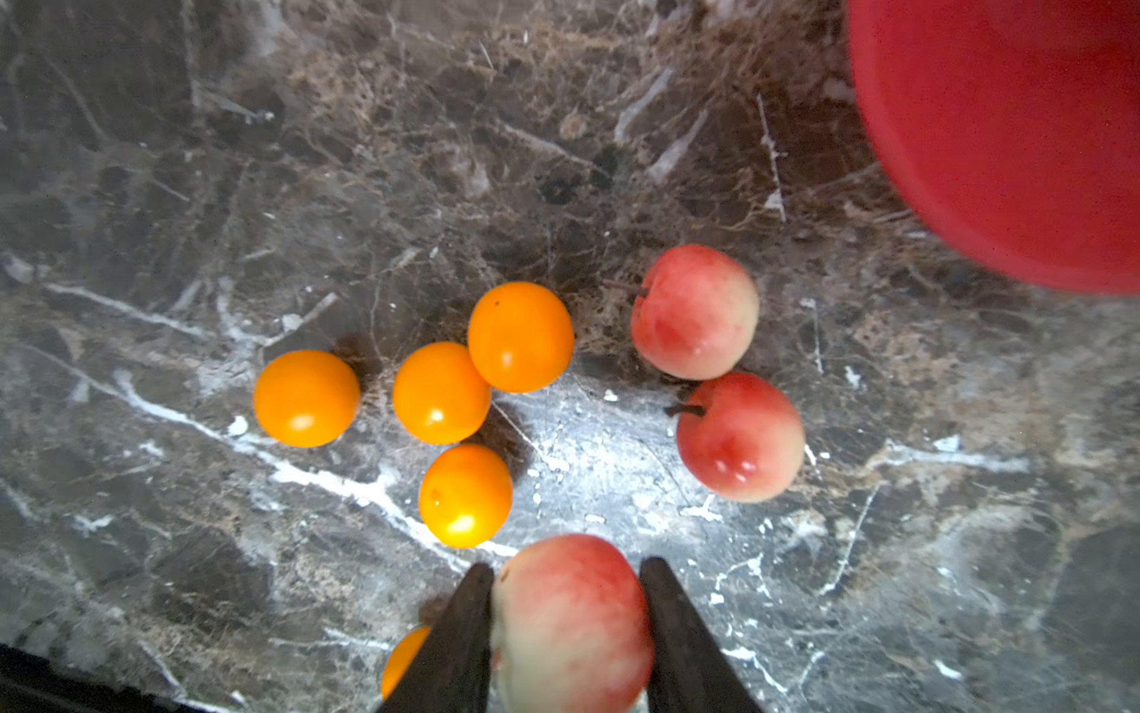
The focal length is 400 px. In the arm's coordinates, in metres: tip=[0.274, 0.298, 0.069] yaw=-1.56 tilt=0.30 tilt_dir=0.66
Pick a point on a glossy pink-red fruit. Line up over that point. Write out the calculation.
Glossy pink-red fruit: at (572, 642)
Going straight down, the gripper lands at: (570, 583)
Error right in the picture: about 0.004 m
Error up in the picture: about 0.007 m (measured parallel to the ground, though from here the point appears below the landing spot)
Picture right, in the arm's axes = (cos(yaw), sin(yaw)) = (cos(-1.56), sin(-1.56)) = (0.011, -1.000)
Picture up, in the arm's axes = (-sin(yaw), cos(yaw)) = (1.000, 0.011)
Move = error right * picture right + error up * picture up = 0.004 * (0.011, -1.000) + 0.007 * (1.000, 0.011) = (0.007, -0.004) m
Target = tip + move = (0.274, 0.298) + (0.007, -0.004) = (0.281, 0.294) m
Length of the move = sqrt(0.007^2 + (-0.004)^2) = 0.008 m
Already lined up (within 0.02 m)? 0.008 < 0.02, so yes
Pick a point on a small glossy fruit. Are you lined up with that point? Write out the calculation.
Small glossy fruit: at (306, 392)
Going straight down, the gripper lands at: (570, 583)
Error right in the picture: about -0.099 m
Error up in the picture: about 0.027 m
Picture right, in the arm's axes = (cos(yaw), sin(yaw)) = (cos(-1.56), sin(-1.56)) = (0.011, -1.000)
Picture up, in the arm's axes = (-sin(yaw), cos(yaw)) = (1.000, 0.011)
Move = error right * picture right + error up * picture up = -0.099 * (0.011, -1.000) + 0.027 * (1.000, 0.011) = (0.026, 0.099) m
Target = tip + move = (0.274, 0.298) + (0.026, 0.099) = (0.300, 0.397) m
Length of the move = sqrt(0.026^2 + 0.099^2) = 0.102 m
Lined up (within 0.02 m)? 0.102 >= 0.02, so no
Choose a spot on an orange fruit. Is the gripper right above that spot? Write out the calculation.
Orange fruit: at (520, 330)
Going straight down, the gripper lands at: (570, 583)
Error right in the picture: about -0.020 m
Error up in the picture: about 0.050 m
Picture right, in the arm's axes = (cos(yaw), sin(yaw)) = (cos(-1.56), sin(-1.56)) = (0.011, -1.000)
Picture up, in the arm's axes = (-sin(yaw), cos(yaw)) = (1.000, 0.011)
Move = error right * picture right + error up * picture up = -0.020 * (0.011, -1.000) + 0.050 * (1.000, 0.011) = (0.050, 0.021) m
Target = tip + move = (0.274, 0.298) + (0.050, 0.021) = (0.324, 0.319) m
Length of the move = sqrt(0.050^2 + 0.021^2) = 0.054 m
Lined up (within 0.02 m)? 0.054 >= 0.02, so no
